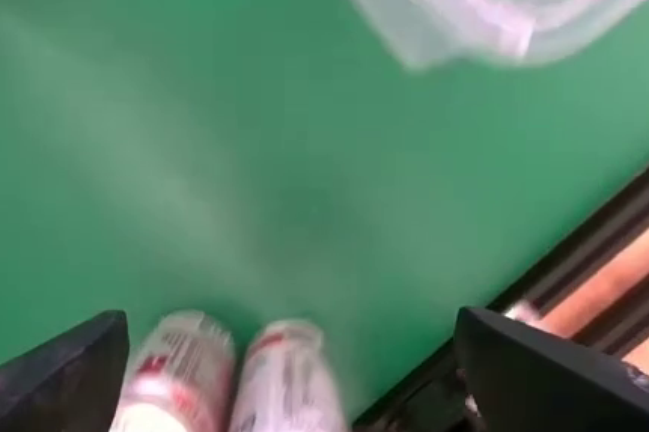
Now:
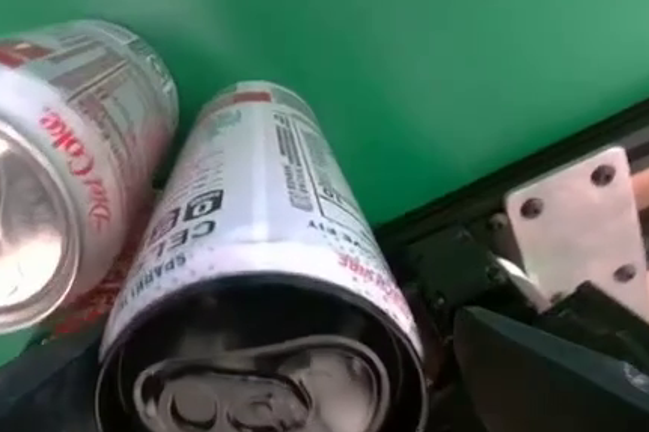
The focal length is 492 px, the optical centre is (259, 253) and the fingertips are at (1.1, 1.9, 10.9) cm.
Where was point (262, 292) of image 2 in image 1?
out of view
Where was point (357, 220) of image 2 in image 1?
[323, 412]
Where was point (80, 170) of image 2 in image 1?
[193, 416]
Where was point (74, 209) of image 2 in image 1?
out of view
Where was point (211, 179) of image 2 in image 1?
[251, 407]
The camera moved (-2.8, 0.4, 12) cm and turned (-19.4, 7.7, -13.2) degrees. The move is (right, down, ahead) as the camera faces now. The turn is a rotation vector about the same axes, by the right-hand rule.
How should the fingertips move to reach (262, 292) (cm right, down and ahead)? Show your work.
Match in image 1: out of view, so can't triangulate
Depth by eye: about 7.8 cm
Right of the camera = (x - centre x) * depth / focal length = (262 - 259) * 7.8 / 492 = 0.0 cm
Down from the camera = (y - centre y) * depth / focal length = (292 - 253) * 7.8 / 492 = 0.6 cm
From the fingertips = (right, down, depth) - fingertips = (0.0, 0.6, 7.8) - (1.1, 1.9, 10.9) = (-1.1, -1.3, -3.1) cm
Would the fingertips close on that exact spot? no
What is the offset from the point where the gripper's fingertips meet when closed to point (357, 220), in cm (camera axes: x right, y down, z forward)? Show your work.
Match in image 1: (323, 412)
Lens distortion: small
With the camera's turn undone = (323, 412) rotated by (19.4, -7.7, 13.2) degrees = (238, 243)
Disparity in x = 238 - 357 = -119 px
Pixels from centre = 238 - 259 = -21 px
Depth = (focal length * move right - pixels from centre * move ahead) / disparity = (492 * (-2.8) - (-21) * 12) / (-119) = (-1377.6 - (-252)) / (-119) = -1125.6 / (-119) = 9.5 cm
Right of the camera = (x - centre x) * depth / focal length = (357 - 259) * 9.5 / 492 = 1.9 cm
Down from the camera = (y - centre y) * depth / focal length = (220 - 253) * 9.5 / 492 = -0.6 cm
From the fingertips = (right, down, depth) - fingertips = (1.9, -0.6, 9.5) - (1.1, 1.9, 10.9) = (0.8, -2.5, -1.4) cm
Would the fingertips close on that exact spot? no
